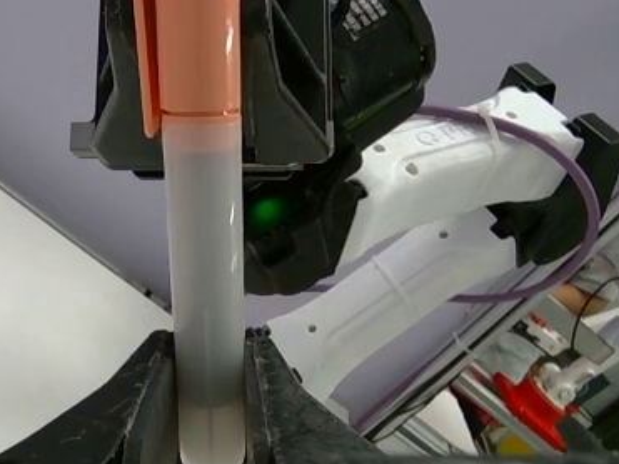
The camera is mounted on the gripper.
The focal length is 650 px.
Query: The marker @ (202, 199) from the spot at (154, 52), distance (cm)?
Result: 2.6 cm.
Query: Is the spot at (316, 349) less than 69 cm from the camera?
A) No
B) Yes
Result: B) Yes
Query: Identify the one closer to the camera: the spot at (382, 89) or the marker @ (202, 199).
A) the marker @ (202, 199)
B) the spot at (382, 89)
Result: A) the marker @ (202, 199)
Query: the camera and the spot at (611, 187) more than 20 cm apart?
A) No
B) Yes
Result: B) Yes
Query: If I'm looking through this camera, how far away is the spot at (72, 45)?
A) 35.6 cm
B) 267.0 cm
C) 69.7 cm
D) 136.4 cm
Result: C) 69.7 cm
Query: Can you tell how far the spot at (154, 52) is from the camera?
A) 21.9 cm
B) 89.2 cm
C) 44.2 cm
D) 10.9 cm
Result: D) 10.9 cm
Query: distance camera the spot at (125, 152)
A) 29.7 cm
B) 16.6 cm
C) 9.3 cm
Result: B) 16.6 cm
